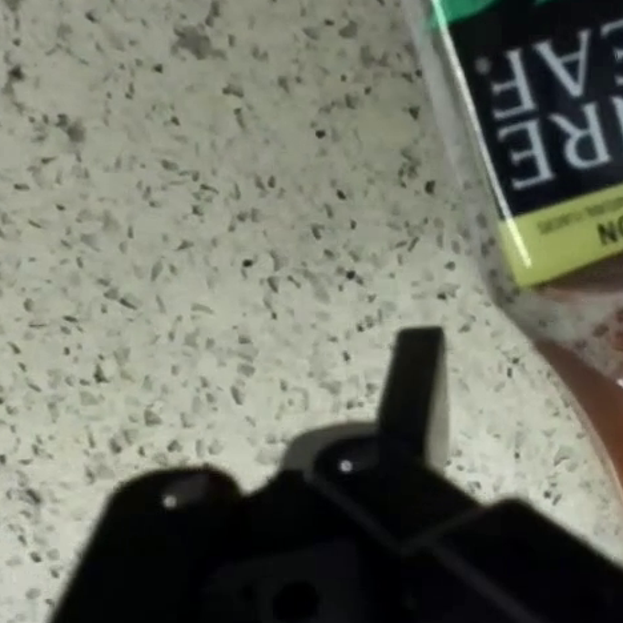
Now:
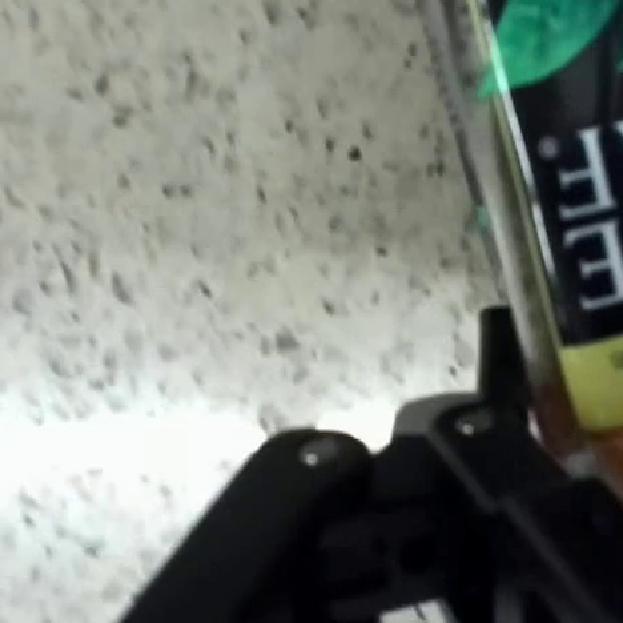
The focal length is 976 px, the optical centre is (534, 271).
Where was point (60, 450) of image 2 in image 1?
out of view
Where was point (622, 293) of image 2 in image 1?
moved
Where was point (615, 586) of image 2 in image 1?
on the gripper
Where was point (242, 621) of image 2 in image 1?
on the gripper
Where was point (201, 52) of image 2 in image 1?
hidden
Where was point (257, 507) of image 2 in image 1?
on the gripper
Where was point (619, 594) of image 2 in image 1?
on the gripper
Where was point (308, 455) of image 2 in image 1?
on the gripper
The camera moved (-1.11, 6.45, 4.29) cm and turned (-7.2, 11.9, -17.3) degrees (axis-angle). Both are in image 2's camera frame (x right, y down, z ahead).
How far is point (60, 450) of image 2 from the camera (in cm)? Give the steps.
In image 1: out of view, so can't triangulate
Estimated depth: about 19.0 cm
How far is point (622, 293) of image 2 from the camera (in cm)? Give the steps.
In image 1: it moved, so can't triangulate
Estimated depth: about 12.7 cm
